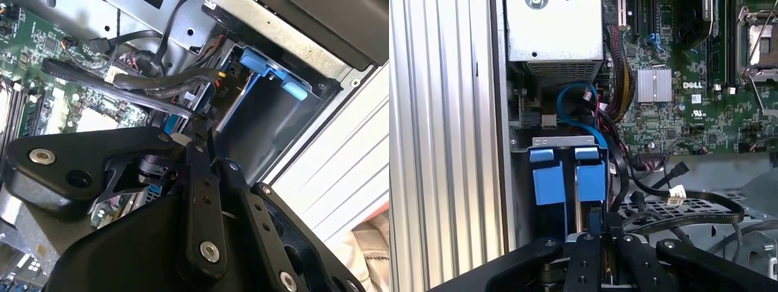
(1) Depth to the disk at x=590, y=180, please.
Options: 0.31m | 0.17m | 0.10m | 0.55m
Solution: 0.17m
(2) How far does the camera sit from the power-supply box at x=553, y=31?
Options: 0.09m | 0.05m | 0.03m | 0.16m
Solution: 0.16m
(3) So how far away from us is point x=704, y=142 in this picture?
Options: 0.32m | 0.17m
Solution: 0.32m
